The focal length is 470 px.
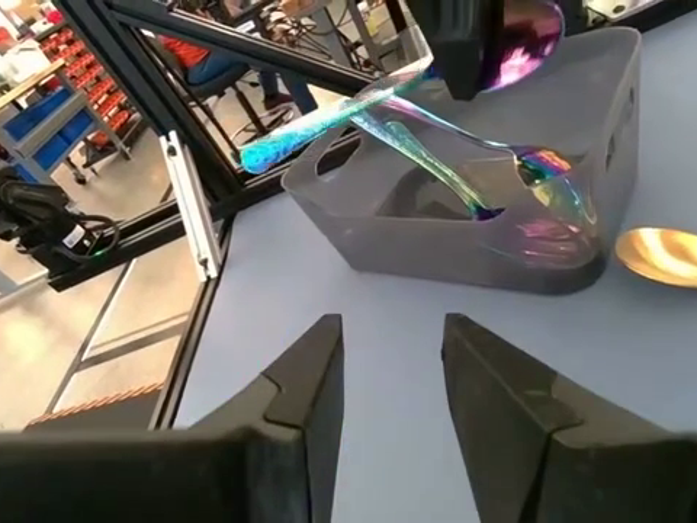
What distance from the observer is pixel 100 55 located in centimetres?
43.2

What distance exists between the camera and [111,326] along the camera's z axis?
89.67 inches

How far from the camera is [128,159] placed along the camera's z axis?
4.681 metres

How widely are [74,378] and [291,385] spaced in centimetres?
241.0

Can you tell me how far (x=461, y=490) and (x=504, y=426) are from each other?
15.3cm

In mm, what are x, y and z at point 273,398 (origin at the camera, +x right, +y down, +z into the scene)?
(-10, 19, 65)

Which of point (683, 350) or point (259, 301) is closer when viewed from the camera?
point (683, 350)

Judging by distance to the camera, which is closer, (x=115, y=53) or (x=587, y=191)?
(x=587, y=191)

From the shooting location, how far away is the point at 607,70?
27.4 centimetres

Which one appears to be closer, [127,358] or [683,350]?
[683,350]

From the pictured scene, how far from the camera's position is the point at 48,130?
418.5 centimetres

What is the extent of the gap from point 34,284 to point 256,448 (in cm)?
371.9

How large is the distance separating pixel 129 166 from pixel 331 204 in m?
4.651

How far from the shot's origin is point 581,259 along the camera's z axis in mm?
236

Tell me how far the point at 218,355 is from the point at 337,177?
0.163m

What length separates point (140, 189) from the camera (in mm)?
3769

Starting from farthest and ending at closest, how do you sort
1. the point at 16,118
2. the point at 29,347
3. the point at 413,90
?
the point at 16,118 → the point at 29,347 → the point at 413,90

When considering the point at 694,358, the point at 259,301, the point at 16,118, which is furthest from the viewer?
the point at 16,118

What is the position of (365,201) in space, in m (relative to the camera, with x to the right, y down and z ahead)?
(0.013, -0.047, 0.366)

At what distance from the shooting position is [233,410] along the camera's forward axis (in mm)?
63

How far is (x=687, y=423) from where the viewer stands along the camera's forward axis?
183mm

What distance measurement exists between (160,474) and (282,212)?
455mm

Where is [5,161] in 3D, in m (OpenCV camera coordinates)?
(-0.395, -0.115, 0.535)
